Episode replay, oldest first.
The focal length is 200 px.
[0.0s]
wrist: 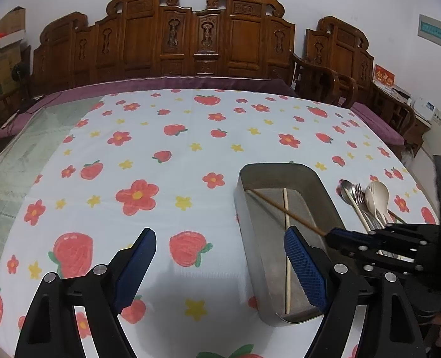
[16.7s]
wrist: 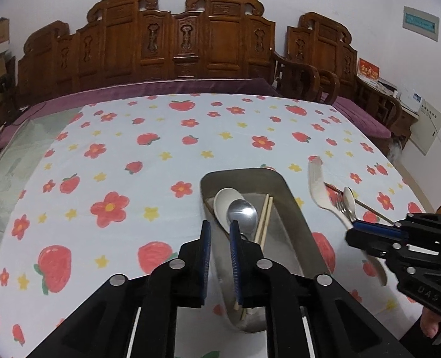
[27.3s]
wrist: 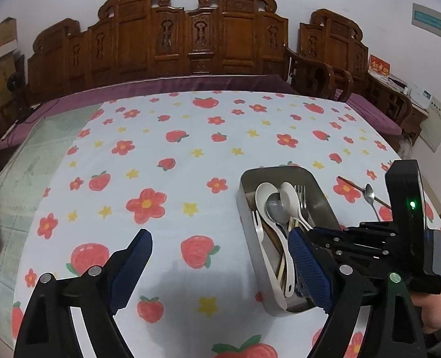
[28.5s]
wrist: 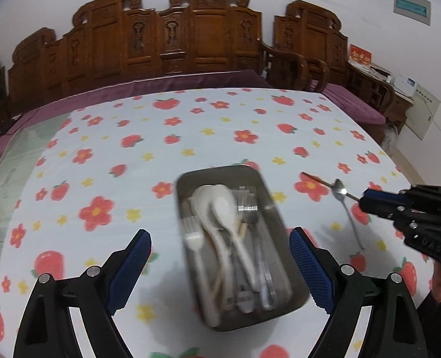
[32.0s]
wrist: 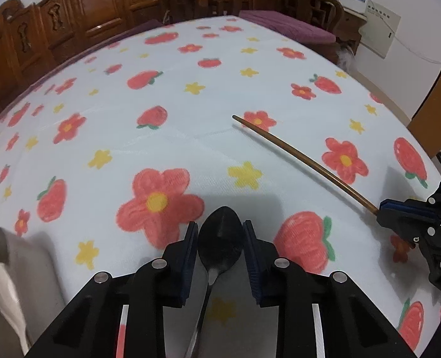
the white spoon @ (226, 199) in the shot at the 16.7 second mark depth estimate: 272 mm
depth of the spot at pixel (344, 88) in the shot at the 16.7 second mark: 1256 mm
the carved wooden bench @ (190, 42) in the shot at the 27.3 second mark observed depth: 1023 mm
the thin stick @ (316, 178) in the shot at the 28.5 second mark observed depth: 349 mm
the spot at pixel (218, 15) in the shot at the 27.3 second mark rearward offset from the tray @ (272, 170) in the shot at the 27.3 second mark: 632 mm
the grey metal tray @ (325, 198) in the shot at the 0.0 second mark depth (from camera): 243 mm
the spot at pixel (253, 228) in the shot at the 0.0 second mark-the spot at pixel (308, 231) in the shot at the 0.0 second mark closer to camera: the spot at pixel (253, 228) in the shot at the 0.0 second mark
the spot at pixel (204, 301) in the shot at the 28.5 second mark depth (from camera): 187 mm
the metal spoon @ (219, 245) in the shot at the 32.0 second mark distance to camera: 110 mm
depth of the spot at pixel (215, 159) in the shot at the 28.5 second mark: 377 mm
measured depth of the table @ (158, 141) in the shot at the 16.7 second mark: 412 mm
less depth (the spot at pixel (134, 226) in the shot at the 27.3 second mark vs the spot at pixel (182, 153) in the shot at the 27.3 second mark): the spot at pixel (134, 226) in the shot at the 27.3 second mark
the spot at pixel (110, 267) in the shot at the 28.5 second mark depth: 74 mm
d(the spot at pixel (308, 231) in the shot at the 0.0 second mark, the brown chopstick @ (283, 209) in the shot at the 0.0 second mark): 52 mm
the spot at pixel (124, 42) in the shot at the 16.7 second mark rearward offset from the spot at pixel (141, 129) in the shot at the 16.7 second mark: 483 mm
